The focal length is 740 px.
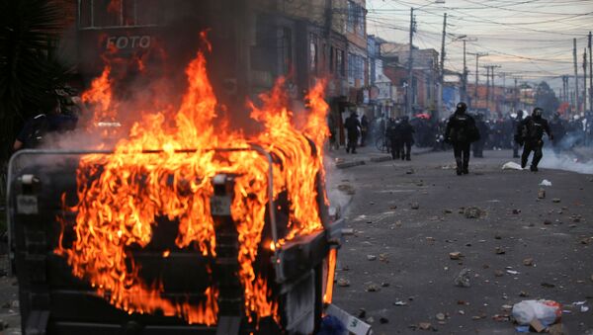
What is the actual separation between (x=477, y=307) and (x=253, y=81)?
16.8 feet

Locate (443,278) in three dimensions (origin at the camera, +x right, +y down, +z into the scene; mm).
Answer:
(1346, 1015, 6789)

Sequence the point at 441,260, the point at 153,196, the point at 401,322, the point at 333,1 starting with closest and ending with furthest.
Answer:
the point at 153,196 → the point at 401,322 → the point at 441,260 → the point at 333,1

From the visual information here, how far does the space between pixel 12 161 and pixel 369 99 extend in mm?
50376

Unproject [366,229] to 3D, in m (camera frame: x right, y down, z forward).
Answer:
(0.92, 0.82, 9.75)

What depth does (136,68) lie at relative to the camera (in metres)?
8.76

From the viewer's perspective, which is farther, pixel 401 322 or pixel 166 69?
pixel 166 69

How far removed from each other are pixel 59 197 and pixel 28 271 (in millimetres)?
419

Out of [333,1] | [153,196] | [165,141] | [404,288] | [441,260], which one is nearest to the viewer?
[153,196]

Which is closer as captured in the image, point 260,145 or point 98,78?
point 260,145

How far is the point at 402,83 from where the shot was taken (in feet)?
245

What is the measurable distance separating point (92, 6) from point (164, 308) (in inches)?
759

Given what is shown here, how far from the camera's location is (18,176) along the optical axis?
377cm

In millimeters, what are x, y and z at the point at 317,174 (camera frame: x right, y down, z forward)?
(126, 41, 4395)

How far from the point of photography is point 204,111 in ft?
16.5

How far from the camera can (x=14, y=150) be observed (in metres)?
7.97

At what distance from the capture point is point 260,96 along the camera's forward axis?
7438 millimetres

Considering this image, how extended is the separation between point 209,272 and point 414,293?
3.09 m

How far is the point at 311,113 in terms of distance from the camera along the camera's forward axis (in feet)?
25.2

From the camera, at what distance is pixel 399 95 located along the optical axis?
73.9 m

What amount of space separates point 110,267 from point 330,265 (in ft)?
4.97

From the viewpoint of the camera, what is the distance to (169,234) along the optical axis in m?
3.60
